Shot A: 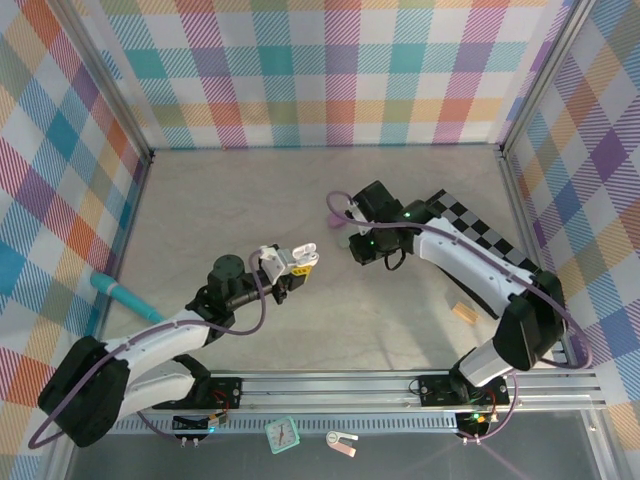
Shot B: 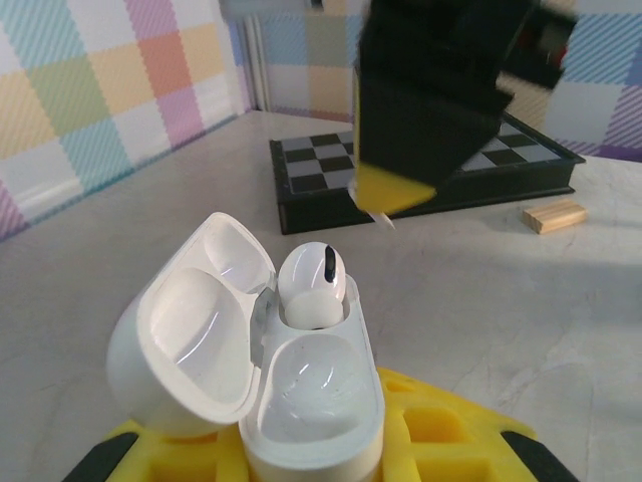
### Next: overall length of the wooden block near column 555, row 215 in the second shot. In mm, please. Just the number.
64

